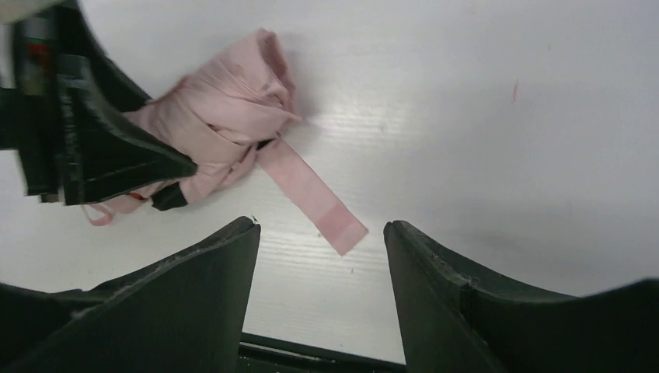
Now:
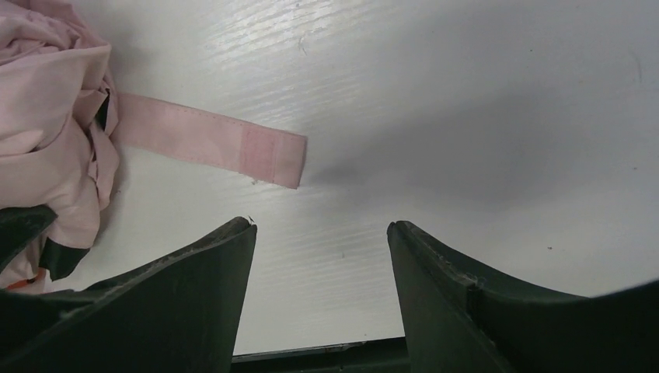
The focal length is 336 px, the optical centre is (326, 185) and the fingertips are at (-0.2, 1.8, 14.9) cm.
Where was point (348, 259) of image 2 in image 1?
[356, 274]
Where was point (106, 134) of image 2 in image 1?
[255, 153]
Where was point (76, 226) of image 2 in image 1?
[197, 187]
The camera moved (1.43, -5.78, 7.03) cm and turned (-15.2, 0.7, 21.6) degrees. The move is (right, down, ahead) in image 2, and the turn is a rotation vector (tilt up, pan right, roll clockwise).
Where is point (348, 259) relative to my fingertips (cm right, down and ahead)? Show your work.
Match in image 1: (356, 274)
Lens distortion: small
Corrected for the turn = (356, 274) rotated by (15.2, -0.7, -21.6) degrees = (364, 169)
Shift in y = 169 − 259 = -90 px
Pixels from centre = 169 − 185 = -16 px
Depth = (focal length × move down − pixels from centre × move ahead) / shift = (336 × (-5.78) − (-16) × 7.03) / (-90) = (-1942.08 − (-112.48)) / (-90) = -1829.6 / (-90) = 20.3 cm
Right of the camera = (x − centre x) × depth / focal length = (348 − 326) × 20.3 / 336 = 1.3 cm
Down from the camera = (y − centre y) × depth / focal length = (259 − 185) × 20.3 / 336 = 4.5 cm
From the fingertips = (right, down, depth) − fingertips = (1.3, 4.5, 20.3) − (-0.2, 1.8, 14.9) = (1.5, 2.7, 5.4) cm
Would closing now pinch that exact spot? no
